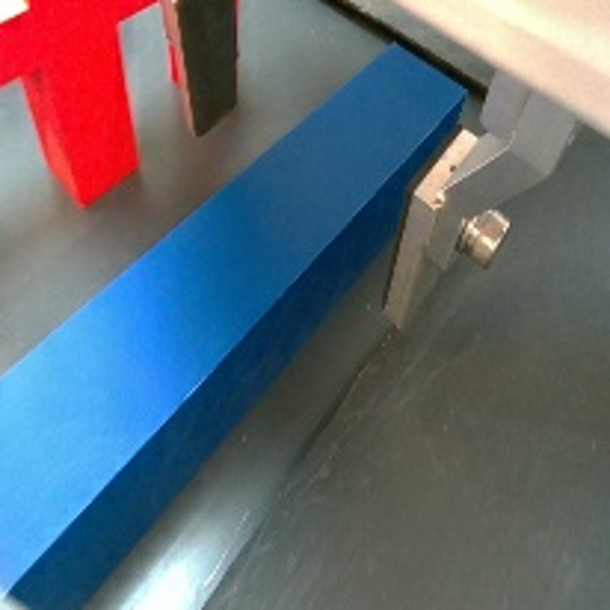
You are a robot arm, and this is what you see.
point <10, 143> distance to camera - 20.4 centimetres
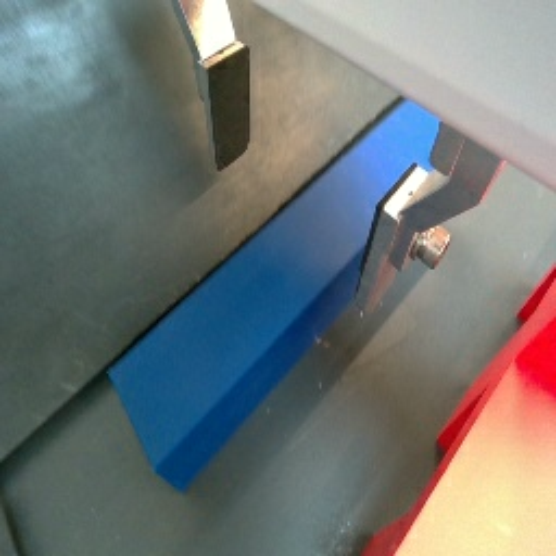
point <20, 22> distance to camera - 15.0 centimetres
